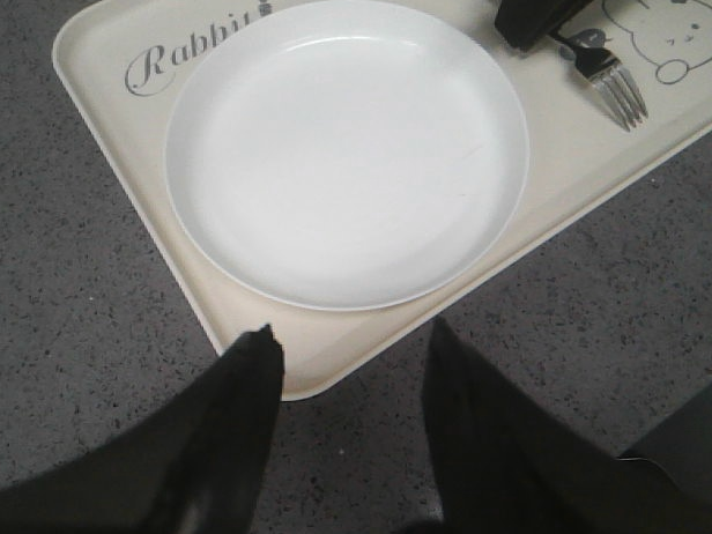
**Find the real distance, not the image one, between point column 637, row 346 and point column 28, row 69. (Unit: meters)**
Roughly 0.363 m.

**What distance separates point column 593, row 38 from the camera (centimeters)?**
Roughly 32.3 cm.

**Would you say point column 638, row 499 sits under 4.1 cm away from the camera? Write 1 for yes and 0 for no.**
0

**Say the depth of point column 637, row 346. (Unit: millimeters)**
Roughly 262 mm.

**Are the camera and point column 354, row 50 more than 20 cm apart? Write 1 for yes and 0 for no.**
1

